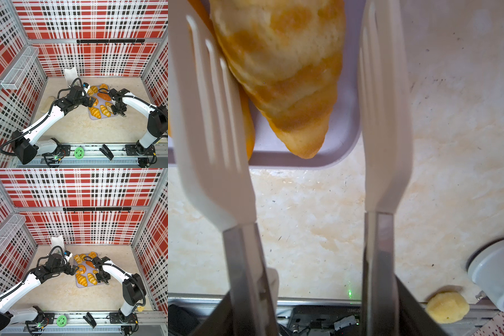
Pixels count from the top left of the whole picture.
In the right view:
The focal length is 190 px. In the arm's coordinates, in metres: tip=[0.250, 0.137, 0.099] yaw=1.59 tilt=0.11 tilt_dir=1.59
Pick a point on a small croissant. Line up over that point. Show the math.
Small croissant: pixel (284, 73)
Spot straight below the gripper: (301, 174)
Gap right in the image ≈ -0.009 m
Gap up in the image ≈ 0.083 m
Image right, in the arm's axes = (cos(yaw), sin(yaw)) = (cos(1.59), sin(1.59)) = (-0.019, 1.000)
Image up, in the arm's axes = (-sin(yaw), cos(yaw)) = (-1.000, -0.019)
Move = gap right * image right + gap up * image up = -0.009 * (-0.019, 1.000) + 0.083 * (-1.000, -0.019) = (-0.083, -0.011) m
New position = tip + move = (0.250, 0.137) + (-0.083, -0.011) = (0.167, 0.126) m
Distance to move = sqrt((-0.083)^2 + (-0.011)^2) = 0.084 m
Lined up already (within 0.02 m)? 0.084 >= 0.02, so no
